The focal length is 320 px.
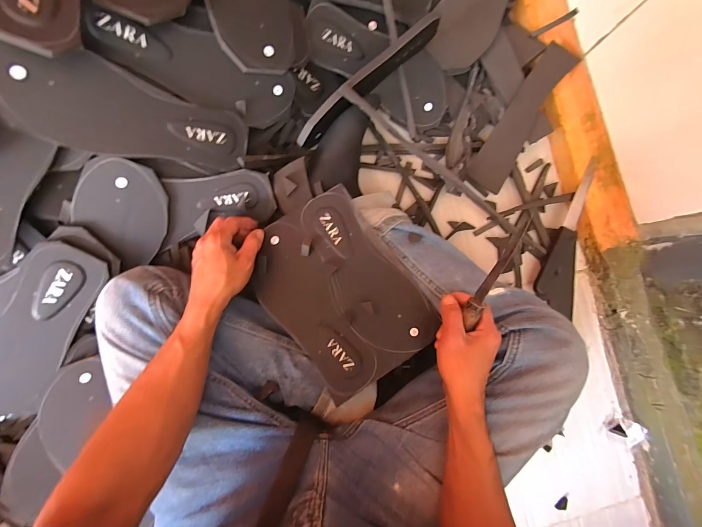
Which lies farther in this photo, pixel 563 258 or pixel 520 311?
pixel 563 258

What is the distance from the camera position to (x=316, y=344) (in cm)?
42.7

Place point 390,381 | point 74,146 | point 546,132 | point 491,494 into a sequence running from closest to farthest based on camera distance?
1. point 491,494
2. point 74,146
3. point 390,381
4. point 546,132

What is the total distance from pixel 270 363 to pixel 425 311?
21.7cm

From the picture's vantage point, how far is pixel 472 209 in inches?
22.15

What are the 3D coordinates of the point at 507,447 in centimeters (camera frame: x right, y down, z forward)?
(18.2, 21.4, 37.4)

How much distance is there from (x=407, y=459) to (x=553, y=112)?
612mm

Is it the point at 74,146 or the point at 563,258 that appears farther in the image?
the point at 563,258

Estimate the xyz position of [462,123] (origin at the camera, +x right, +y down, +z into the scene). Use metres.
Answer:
(0.185, -0.232, 0.536)

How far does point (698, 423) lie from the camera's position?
0.51 metres

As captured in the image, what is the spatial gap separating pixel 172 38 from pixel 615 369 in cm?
83.3

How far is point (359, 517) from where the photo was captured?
36.9cm

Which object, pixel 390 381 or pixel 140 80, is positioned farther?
pixel 390 381

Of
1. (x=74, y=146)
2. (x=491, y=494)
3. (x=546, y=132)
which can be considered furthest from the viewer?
(x=546, y=132)

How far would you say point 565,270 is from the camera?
0.56 meters

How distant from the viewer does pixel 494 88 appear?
55.1 cm

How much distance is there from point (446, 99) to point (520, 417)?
47.9 cm

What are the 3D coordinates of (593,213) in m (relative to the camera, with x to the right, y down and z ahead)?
(0.413, -0.085, 0.548)

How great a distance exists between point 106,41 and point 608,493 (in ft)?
3.17

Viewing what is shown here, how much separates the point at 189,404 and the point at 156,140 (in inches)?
12.41

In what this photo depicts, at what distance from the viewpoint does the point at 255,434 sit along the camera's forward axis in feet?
1.27

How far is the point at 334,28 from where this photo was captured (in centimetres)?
46.4

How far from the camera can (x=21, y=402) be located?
0.41 metres
